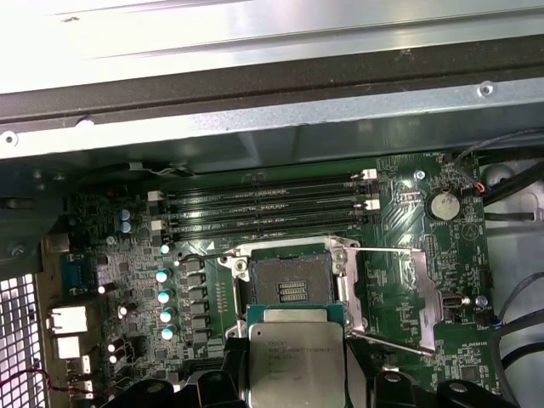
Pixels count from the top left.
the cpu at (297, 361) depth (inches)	6
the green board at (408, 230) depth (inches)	10
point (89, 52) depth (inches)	11
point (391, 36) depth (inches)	10
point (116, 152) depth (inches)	7
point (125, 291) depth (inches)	10
